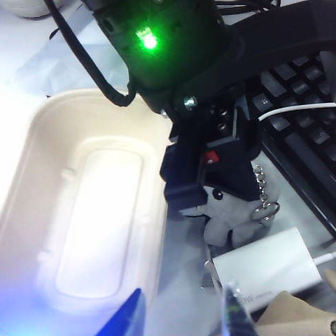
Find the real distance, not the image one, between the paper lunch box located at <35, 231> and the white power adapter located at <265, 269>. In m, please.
0.176
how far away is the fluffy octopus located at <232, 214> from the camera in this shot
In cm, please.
23.5
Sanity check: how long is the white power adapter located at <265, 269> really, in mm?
56
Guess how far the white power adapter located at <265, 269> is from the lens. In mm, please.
223
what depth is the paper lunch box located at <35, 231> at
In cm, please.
24.6
